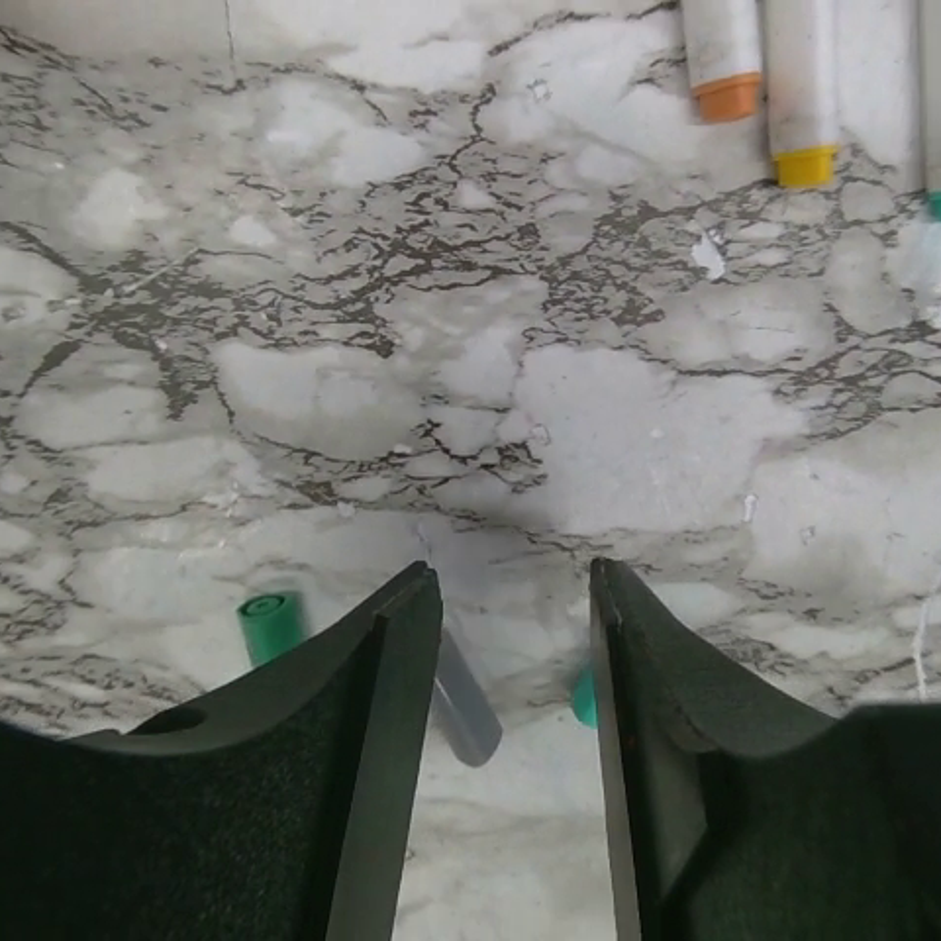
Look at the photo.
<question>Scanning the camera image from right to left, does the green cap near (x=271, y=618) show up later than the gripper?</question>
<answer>yes</answer>
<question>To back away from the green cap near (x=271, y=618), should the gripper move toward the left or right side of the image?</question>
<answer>right</answer>
